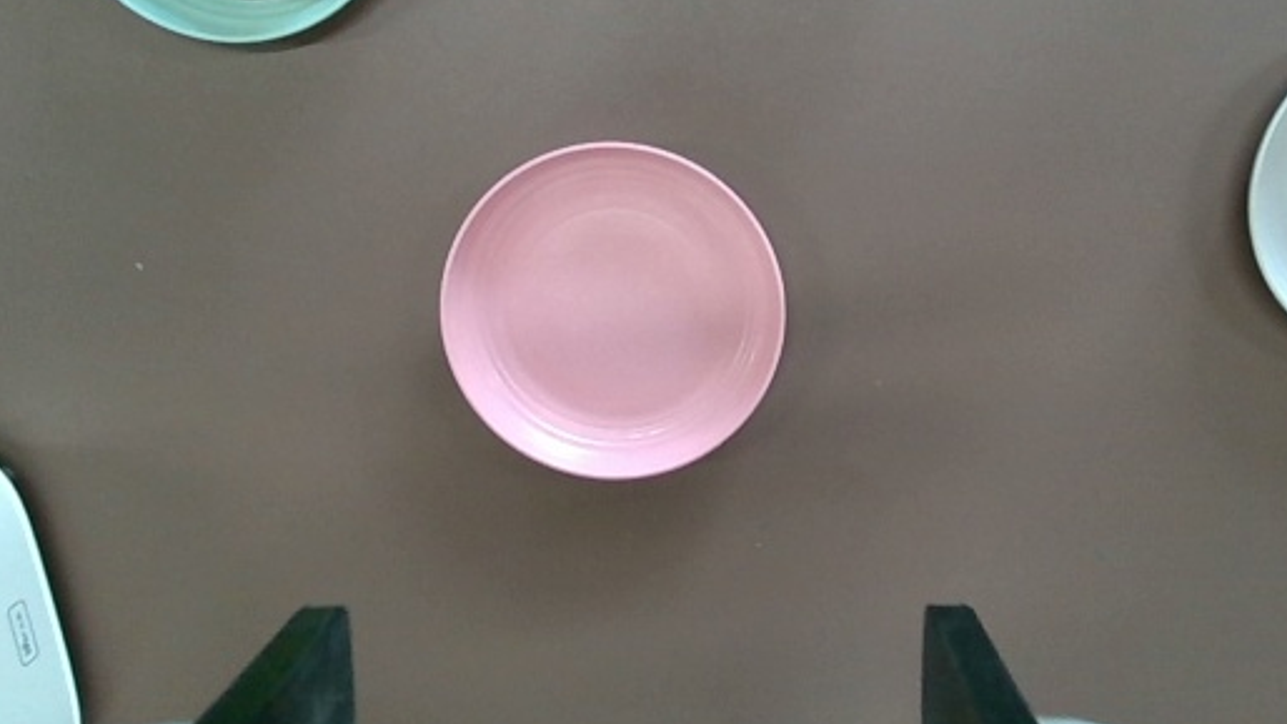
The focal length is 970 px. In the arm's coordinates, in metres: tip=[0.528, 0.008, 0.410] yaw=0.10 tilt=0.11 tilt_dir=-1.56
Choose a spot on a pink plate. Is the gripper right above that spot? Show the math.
Pink plate: pixel (612, 281)
Going straight down, the gripper lands at: (690, 231)
Offset right in the image: about -0.047 m
Offset up in the image: about -0.029 m
Image right, in the arm's axes = (cos(yaw), sin(yaw)) = (cos(0.10), sin(0.10)) = (0.995, 0.100)
Image up, in the arm's axes = (-sin(yaw), cos(yaw)) = (-0.100, 0.995)
Move = offset right * image right + offset up * image up = -0.047 * (0.995, 0.100) + (-0.029) * (-0.100, 0.995) = (-0.044, -0.034) m
New position = tip + move = (0.528, 0.008) + (-0.044, -0.034) = (0.484, -0.026) m
Distance to move = sqrt((-0.044)^2 + (-0.034)^2) = 0.056 m
Lined up (within 0.02 m)? 0.056 >= 0.02, so no
